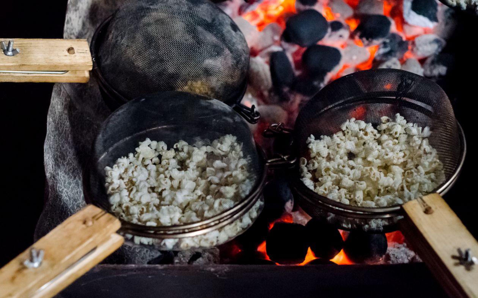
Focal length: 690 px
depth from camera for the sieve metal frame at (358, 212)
73.3 cm

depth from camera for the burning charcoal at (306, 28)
95.8 cm

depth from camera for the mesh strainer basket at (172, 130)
82.2 cm

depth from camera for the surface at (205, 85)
86.3 cm

